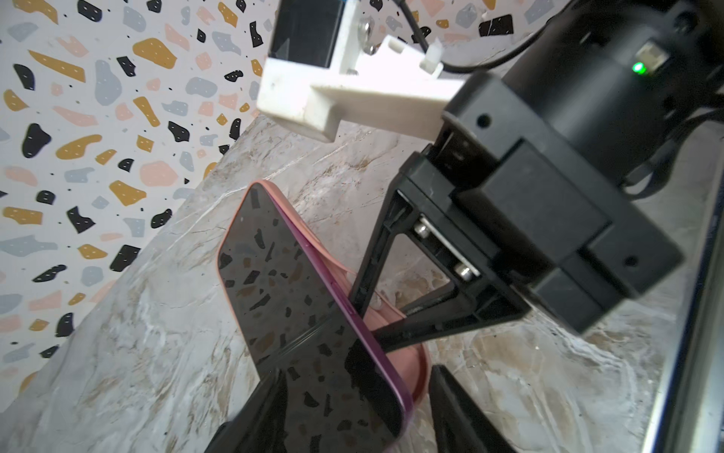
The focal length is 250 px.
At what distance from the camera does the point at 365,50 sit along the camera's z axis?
10.8 centimetres

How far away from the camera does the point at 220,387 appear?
297 millimetres

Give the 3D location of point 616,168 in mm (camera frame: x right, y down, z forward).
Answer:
(80, -20, 79)

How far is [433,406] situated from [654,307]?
0.213 metres

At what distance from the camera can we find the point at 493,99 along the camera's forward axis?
0.204 ft

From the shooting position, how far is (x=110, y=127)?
0.457 metres

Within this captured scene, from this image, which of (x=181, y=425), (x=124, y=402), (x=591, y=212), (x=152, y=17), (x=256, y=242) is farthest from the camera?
(x=152, y=17)

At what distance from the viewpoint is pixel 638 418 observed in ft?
0.540

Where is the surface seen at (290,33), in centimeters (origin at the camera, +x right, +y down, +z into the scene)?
(-2.6, -7.5, 9.9)

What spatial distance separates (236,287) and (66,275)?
559 millimetres

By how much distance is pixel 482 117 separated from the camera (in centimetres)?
6.4

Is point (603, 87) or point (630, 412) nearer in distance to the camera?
point (603, 87)

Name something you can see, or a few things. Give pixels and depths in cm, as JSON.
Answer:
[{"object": "phone", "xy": [282, 298], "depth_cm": 13.8}, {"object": "case", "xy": [407, 364], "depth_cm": 12.1}]

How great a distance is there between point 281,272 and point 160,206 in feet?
1.851

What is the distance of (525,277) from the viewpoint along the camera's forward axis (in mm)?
73

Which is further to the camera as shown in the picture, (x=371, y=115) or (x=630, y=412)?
(x=630, y=412)

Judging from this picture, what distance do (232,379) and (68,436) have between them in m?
0.291

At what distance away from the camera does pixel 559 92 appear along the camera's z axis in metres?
0.079
